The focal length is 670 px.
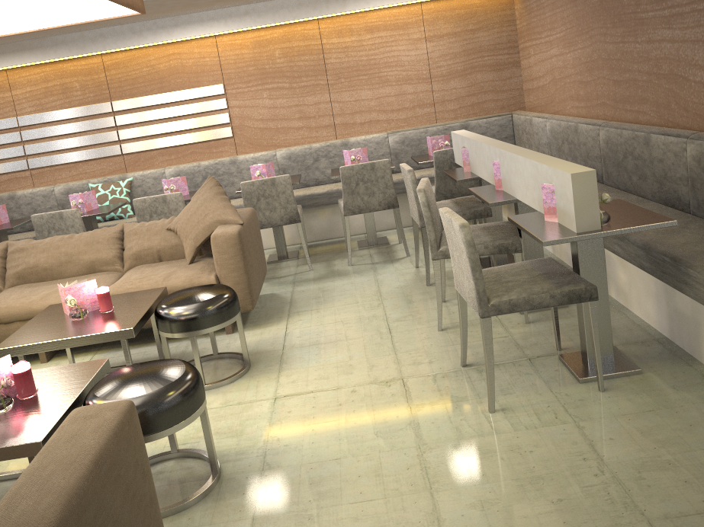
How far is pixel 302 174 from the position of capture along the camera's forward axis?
626 centimetres

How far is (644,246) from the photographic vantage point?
117 inches

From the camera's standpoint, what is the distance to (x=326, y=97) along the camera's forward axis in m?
6.26

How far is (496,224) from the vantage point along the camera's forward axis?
147 inches

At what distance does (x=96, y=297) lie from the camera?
348 cm

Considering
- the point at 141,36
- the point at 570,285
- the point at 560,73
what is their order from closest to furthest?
1. the point at 570,285
2. the point at 560,73
3. the point at 141,36

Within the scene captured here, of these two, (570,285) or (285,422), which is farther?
(285,422)

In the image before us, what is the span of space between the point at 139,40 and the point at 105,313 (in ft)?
11.3

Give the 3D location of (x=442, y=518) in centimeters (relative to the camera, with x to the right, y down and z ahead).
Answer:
(28, 78, 214)

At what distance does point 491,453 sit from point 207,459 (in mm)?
1075

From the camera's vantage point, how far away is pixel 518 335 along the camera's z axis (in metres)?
3.39

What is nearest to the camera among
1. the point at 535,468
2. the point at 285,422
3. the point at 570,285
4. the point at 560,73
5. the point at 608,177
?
the point at 535,468

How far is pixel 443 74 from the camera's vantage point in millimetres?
6245

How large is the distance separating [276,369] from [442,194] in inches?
87.0

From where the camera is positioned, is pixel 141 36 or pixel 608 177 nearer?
pixel 608 177

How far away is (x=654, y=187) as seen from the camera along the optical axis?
364 centimetres

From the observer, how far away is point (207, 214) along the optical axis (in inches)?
163

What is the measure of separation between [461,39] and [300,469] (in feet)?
15.7

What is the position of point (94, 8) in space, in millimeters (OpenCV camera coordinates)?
(-1283, -1267, 3241)

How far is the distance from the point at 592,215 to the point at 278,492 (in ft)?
5.01

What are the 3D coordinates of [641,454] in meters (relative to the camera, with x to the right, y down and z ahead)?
(0.95, 0.63, 2.30)

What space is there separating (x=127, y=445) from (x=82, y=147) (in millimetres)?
5267

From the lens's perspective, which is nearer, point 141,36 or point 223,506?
point 223,506
